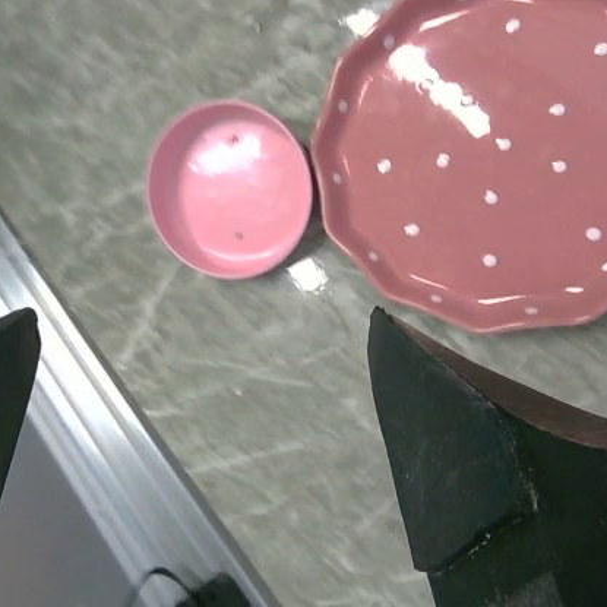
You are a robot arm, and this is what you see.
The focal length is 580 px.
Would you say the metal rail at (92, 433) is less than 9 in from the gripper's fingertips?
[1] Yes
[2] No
2
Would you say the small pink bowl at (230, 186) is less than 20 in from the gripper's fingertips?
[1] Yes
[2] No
1
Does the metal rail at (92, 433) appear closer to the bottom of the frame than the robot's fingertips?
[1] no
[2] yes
2
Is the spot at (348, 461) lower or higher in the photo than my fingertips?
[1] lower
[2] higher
1
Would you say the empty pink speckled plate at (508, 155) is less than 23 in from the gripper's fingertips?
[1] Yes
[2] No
1
